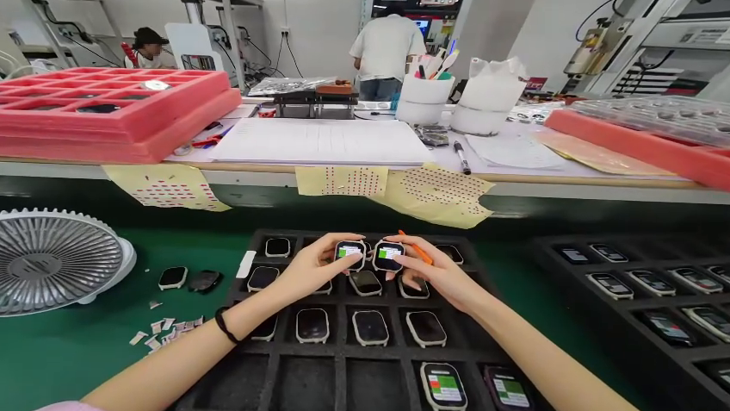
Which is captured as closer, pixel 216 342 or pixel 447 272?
pixel 216 342

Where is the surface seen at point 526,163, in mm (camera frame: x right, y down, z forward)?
(224, -78, 418)

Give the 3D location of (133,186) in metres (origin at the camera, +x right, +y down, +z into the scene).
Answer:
(-0.344, -0.038, 0.365)

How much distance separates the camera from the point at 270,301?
286mm

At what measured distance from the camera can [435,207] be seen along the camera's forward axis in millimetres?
429

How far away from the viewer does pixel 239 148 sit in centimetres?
36.8

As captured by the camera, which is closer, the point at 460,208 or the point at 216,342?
the point at 216,342

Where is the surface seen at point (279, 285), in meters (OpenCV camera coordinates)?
(-0.094, 0.117, 0.293)

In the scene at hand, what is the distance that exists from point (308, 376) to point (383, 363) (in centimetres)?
8.3

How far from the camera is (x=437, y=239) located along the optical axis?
49.5 cm

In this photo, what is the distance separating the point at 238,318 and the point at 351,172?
25.9 centimetres

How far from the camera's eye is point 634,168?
434mm

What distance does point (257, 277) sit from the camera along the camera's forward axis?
373mm

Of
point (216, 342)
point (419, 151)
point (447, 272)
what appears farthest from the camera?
point (419, 151)

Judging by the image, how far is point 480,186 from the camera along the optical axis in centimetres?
40.3

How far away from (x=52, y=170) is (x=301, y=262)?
414mm

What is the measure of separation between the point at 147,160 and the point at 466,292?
431mm

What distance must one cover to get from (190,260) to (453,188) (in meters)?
0.474

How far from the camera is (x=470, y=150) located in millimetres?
445

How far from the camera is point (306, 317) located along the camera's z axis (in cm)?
33.4

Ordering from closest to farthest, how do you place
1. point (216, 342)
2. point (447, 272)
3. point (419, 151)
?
point (216, 342) < point (447, 272) < point (419, 151)

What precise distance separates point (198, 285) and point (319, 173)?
1.026 ft
